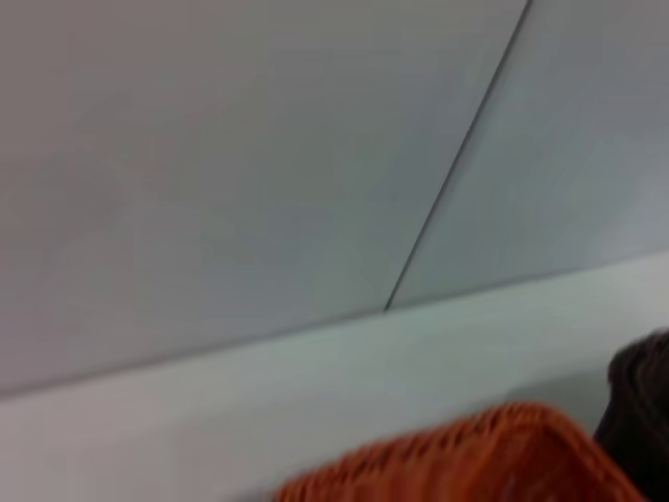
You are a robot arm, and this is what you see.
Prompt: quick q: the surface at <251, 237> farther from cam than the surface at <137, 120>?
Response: Yes.

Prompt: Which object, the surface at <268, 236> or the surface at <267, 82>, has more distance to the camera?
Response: The surface at <268, 236>.

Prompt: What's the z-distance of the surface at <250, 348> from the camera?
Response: 480 mm.

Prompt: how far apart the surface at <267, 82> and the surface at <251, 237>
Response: 111 mm.

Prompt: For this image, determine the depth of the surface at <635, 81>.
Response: 444 mm.

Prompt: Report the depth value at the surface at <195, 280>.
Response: 405 mm.

